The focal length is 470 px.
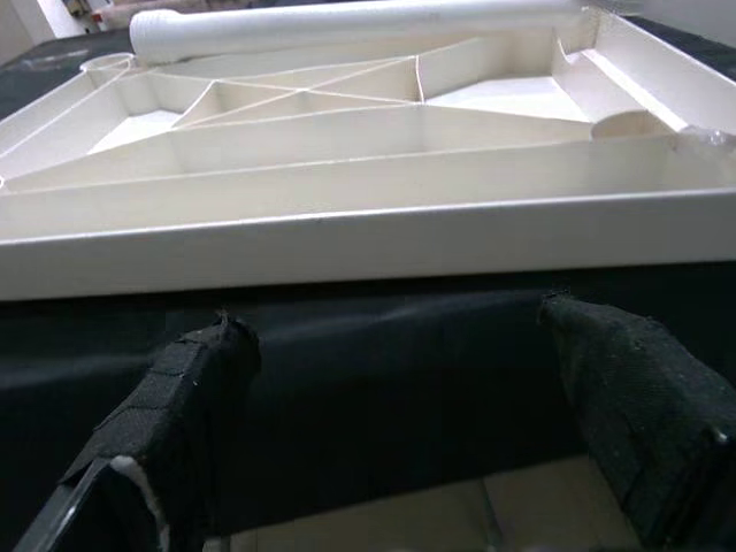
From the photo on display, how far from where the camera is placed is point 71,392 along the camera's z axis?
0.550 feet

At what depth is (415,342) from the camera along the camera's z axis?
0.544 feet

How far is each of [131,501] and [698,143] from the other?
0.190 metres

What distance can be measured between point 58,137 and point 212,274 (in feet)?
0.601

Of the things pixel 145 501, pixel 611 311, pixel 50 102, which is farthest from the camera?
pixel 50 102

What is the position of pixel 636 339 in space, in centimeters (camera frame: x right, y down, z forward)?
(4.2, 1.0, 7.4)

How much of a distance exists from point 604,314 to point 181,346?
75mm

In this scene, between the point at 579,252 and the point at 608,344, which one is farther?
the point at 579,252

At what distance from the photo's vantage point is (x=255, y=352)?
0.333ft

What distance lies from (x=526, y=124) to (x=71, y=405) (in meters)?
0.214

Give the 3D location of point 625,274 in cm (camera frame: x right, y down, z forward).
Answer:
(8.5, -0.1, 15.7)

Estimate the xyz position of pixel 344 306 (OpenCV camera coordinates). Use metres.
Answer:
(-0.010, 0.010, 0.172)

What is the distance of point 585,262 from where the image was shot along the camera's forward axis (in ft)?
0.521

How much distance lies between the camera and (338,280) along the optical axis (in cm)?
17.7

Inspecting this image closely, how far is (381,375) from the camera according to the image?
167 mm

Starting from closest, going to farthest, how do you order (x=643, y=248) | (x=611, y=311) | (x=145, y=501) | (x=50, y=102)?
(x=145, y=501)
(x=611, y=311)
(x=643, y=248)
(x=50, y=102)

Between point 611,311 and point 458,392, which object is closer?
point 611,311

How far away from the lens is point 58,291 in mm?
184

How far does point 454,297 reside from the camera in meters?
0.168

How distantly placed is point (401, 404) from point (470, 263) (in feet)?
0.190

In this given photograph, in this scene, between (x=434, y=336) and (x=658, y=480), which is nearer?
(x=658, y=480)

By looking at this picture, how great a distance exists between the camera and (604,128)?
0.186m

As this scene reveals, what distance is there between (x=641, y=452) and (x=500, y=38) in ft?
1.011
